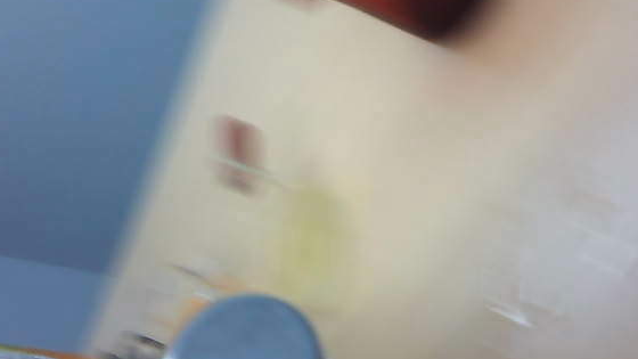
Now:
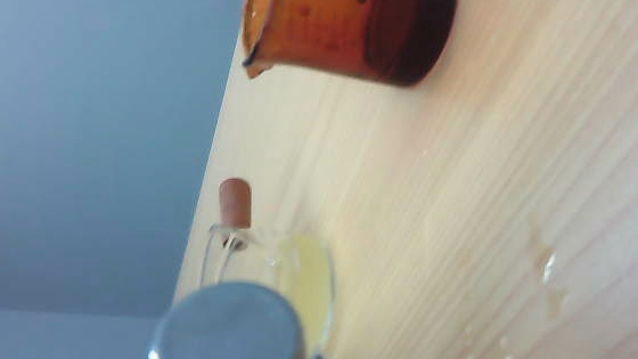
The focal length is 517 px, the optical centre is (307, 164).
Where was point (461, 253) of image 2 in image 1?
[488, 206]
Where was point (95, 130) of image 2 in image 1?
[42, 64]
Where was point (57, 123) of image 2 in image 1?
[2, 50]
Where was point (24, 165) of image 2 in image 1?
out of view
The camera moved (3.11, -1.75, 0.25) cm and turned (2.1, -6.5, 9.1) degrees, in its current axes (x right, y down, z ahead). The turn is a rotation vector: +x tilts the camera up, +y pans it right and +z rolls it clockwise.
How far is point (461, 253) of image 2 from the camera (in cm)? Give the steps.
Same point in image 1: (488, 206)
Lens distortion: small
Corrected for the turn = (488, 206) rotated by (-2.1, 6.5, -9.1) degrees = (563, 192)
Disparity in x = 563 - 461 = 102 px
Pixels from centre = 563 - 307 = 256 px
Depth = (focal length * move right - pixels from centre * move ahead) / disparity = (517 * 3.11 - 256 * 0.25) / 102 = (1607.87 - 64) / 102 = 1543.87 / 102 = 15.1 cm
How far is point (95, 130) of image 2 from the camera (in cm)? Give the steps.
Same point in image 1: (42, 64)
Lens distortion: small
Corrected for the turn = (42, 64) rotated by (-2.1, 6.5, -9.1) degrees = (103, 124)
Disparity in x = 103 - 95 = 8 px, too small to triangulate
Depth by eye ≈ 176.0 cm
